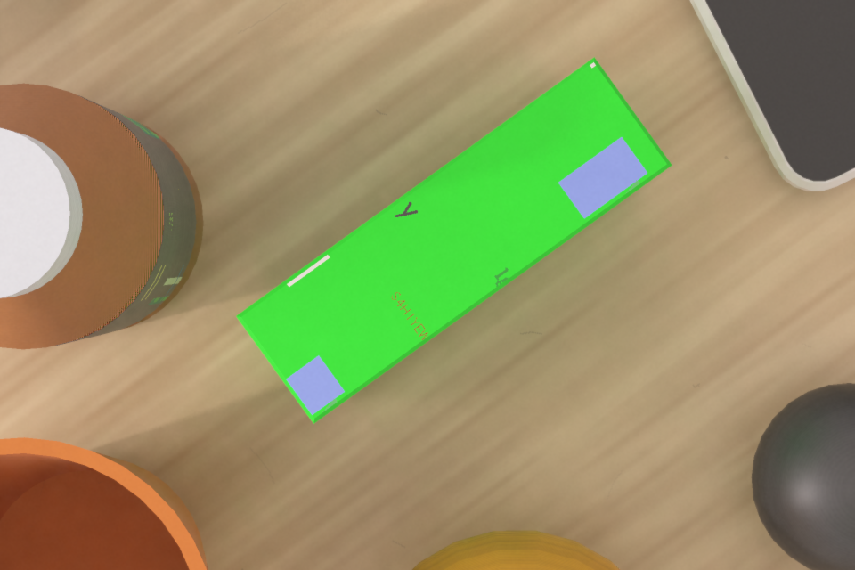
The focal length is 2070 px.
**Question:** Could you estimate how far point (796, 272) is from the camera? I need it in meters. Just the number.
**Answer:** 0.472

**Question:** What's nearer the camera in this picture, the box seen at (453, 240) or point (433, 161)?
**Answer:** box seen at (453, 240)

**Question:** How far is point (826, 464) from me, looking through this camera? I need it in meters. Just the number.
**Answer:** 0.433

